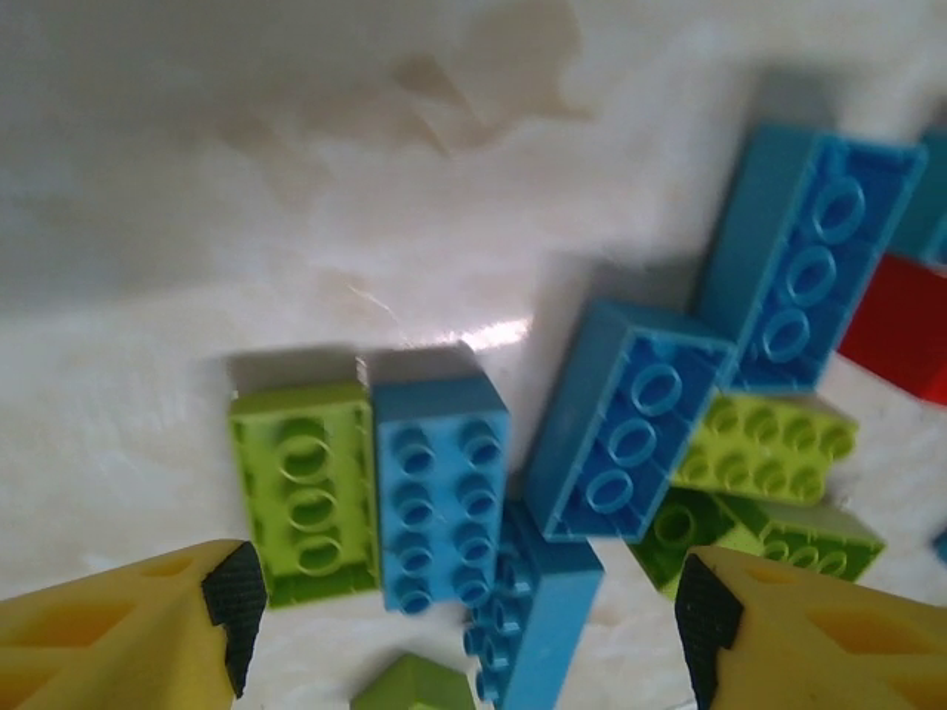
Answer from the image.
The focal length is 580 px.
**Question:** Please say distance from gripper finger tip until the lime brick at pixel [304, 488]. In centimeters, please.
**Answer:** Approximately 6.4 centimeters.

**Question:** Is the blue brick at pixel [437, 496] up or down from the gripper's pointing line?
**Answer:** Go down.

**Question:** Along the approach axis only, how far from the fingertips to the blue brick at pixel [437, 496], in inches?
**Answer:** Something like 1.9 inches.

